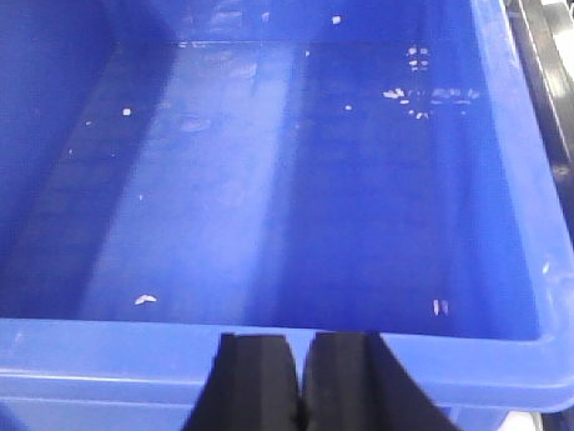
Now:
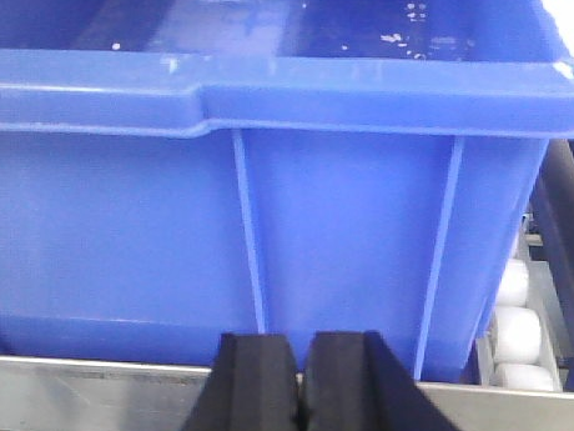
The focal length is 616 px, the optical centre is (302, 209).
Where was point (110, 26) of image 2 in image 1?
[118, 85]
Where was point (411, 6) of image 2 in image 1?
[412, 52]
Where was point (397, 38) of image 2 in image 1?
[399, 93]
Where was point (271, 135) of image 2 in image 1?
hidden
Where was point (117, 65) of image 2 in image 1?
[157, 348]
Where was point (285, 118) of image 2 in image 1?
hidden
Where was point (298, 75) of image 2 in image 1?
hidden
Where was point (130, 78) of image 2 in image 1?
[170, 366]
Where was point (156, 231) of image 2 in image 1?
hidden
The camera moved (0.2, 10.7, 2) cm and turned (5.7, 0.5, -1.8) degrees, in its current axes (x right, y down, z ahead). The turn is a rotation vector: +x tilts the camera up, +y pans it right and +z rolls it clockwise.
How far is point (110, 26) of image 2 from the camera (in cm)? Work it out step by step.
Match in image 1: (118, 85)
Lens distortion: small
Without the rotation = (118, 85) rotated by (-5.7, -0.5, 1.8) degrees = (118, 142)
Shift in y = 142 - 26 = 116 px
Pixels from centre = 142 - 209 = -67 px
Depth = (focal length * move down - pixels from centre * move ahead) / shift = (616 * 10.7 - (-67) * 2) / 116 = (6591.2 - (-134)) / 116 = 6725.2 / 116 = 58.0 cm
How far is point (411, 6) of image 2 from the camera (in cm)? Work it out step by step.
Match in image 1: (412, 52)
Lens distortion: small
Without the rotation = (412, 52) rotated by (-5.7, -0.5, 1.8) degrees = (408, 119)
Shift in y = 119 - 6 = 113 px
Pixels from centre = 119 - 209 = -90 px
Depth = (focal length * move down - pixels from centre * move ahead) / shift = (616 * 10.7 - (-90) * 2) / 113 = (6591.2 - (-180)) / 113 = 6771.2 / 113 = 59.9 cm
